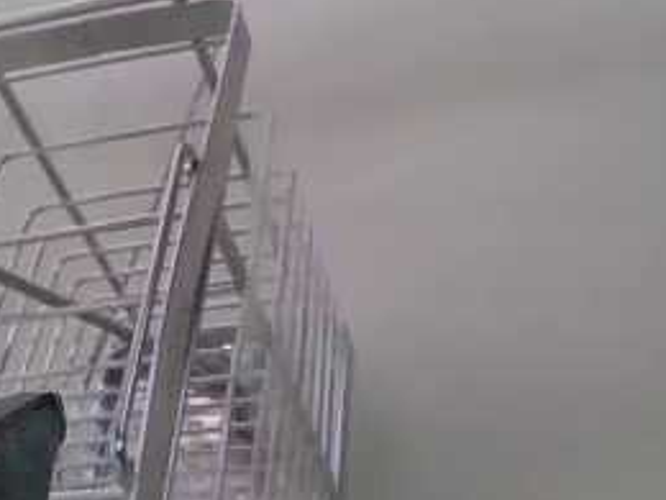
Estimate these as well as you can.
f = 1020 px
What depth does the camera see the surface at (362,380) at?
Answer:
33.6 cm
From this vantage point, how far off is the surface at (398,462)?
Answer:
31.0 cm
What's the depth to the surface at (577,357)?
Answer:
32.3 cm
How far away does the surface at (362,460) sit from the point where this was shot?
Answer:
31.4 cm
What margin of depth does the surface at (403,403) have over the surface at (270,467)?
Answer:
7.8 cm
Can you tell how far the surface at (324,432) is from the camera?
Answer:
29.7 cm
